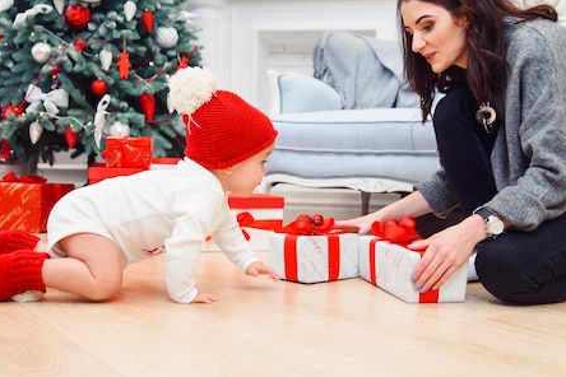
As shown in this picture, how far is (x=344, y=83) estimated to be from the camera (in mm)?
2825

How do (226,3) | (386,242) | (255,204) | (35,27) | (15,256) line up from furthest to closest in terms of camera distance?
(226,3), (35,27), (255,204), (386,242), (15,256)

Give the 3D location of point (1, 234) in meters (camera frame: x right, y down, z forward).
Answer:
(-0.58, 0.10, 1.36)

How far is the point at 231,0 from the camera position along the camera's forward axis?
364 centimetres

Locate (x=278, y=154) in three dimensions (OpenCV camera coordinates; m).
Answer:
(-0.02, -0.13, 2.55)

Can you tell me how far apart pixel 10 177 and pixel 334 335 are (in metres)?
2.03

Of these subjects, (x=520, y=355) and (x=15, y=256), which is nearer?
(x=520, y=355)

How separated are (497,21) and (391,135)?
0.99 m

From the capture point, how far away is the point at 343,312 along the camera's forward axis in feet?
3.97

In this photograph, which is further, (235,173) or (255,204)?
(255,204)

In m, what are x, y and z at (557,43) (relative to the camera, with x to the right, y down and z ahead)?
(0.54, -0.28, 1.25)

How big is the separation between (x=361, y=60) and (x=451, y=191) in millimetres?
1332

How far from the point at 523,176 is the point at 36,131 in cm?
200

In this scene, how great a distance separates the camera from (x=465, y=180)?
1493 mm

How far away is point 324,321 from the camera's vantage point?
1.13 meters

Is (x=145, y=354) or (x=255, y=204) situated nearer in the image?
(x=145, y=354)

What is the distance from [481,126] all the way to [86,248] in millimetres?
901

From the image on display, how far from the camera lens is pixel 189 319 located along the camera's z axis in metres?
1.13

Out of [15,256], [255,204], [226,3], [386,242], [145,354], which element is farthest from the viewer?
[226,3]

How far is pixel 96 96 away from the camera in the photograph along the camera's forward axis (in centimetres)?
285

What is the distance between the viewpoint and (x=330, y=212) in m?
3.45

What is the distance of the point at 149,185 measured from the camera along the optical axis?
127 cm

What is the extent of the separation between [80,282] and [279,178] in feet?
4.65
